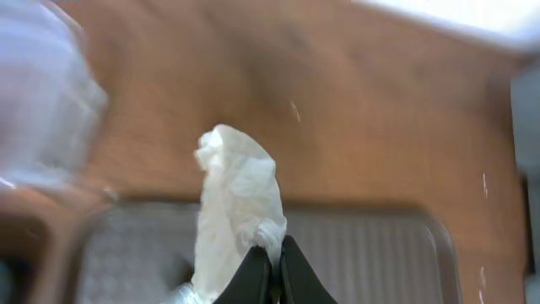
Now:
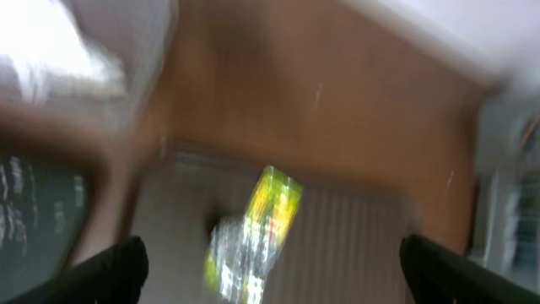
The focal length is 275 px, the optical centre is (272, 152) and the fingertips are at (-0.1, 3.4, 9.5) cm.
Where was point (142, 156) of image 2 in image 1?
[84, 218]
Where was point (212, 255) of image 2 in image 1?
out of view
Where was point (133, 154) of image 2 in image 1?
[76, 218]
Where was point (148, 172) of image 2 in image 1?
[93, 234]
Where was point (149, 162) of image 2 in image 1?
[93, 222]
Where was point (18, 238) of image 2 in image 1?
out of view
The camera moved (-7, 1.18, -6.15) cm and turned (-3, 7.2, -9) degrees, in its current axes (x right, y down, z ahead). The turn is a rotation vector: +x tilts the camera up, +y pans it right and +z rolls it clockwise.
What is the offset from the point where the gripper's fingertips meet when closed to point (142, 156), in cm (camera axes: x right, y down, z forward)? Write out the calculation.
In image 1: (84, 218)
Lens distortion: small
Without the rotation = (84, 218) rotated by (3, -7.2, 9) degrees = (22, 173)
Disparity in x = 22 - 142 = -120 px
Pixels from centre = 22 - 272 = -250 px
Depth = (focal length * move right - pixels from centre * move ahead) / disparity = (275 * (-7) - (-250) * (-6.15)) / (-120) = (-1925 - 1537.5) / (-120) = -3462.5 / (-120) = 28.9 cm
Right of the camera = (x - centre x) * depth / focal length = (142 - 272) * 28.9 / 275 = -13.7 cm
Down from the camera = (y - centre y) * depth / focal length = (156 - 152) * 28.9 / 275 = 0.4 cm
Offset = (right, down, depth) - fingertips = (-13.7, 0.4, 28.9) - (-0.1, 3.4, 9.5) = (-13.6, -3.0, 19.4) cm
Would the fingertips close on that exact spot? no
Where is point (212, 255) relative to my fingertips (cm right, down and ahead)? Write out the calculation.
In image 1: out of view, so can't triangulate
Estimated depth ≈ 30.2 cm
Right of the camera = (x - centre x) * depth / focal length = (212 - 272) * 30.2 / 275 = -6.6 cm
Down from the camera = (y - centre y) * depth / focal length = (255 - 152) * 30.2 / 275 = 11.3 cm
Offset = (right, down, depth) - fingertips = (-6.6, 11.3, 30.2) - (-0.1, 3.4, 9.5) = (-6.5, 7.9, 20.7) cm
Would the fingertips close on that exact spot? no
